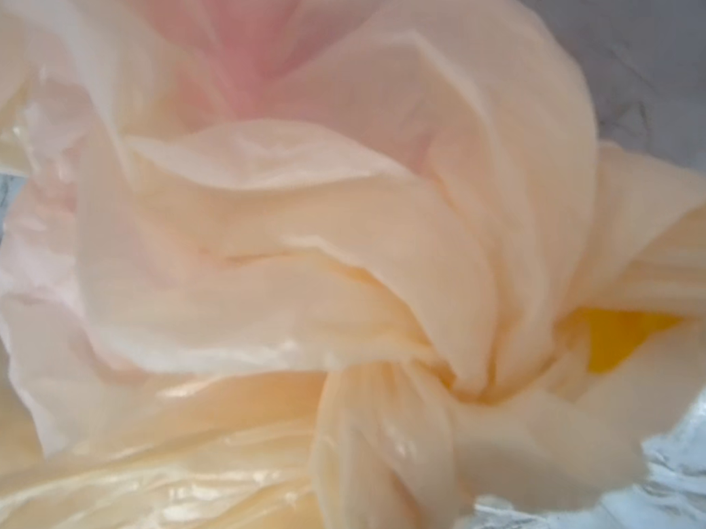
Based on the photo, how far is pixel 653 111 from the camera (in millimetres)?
154

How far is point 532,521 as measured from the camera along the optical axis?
0.679 feet

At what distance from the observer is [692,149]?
15.1cm

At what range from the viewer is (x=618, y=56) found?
0.512 feet

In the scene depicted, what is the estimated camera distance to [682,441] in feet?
0.561

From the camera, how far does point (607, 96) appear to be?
0.525 ft

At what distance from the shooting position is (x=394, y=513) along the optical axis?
0.076 m

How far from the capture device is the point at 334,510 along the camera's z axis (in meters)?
0.076
